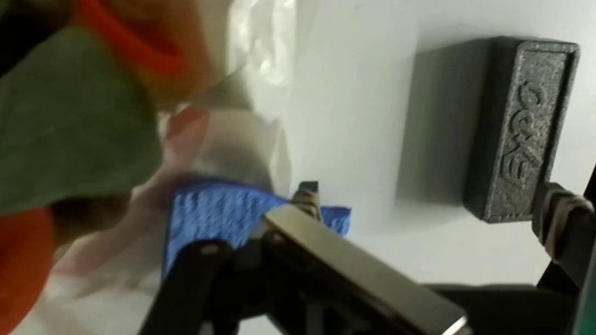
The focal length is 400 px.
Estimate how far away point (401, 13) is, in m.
0.248
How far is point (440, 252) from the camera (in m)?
0.323
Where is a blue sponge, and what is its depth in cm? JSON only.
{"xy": [219, 206], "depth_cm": 23.4}
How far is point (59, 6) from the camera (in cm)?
17.8
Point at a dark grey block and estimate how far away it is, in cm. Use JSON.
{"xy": [532, 62], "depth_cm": 25.5}
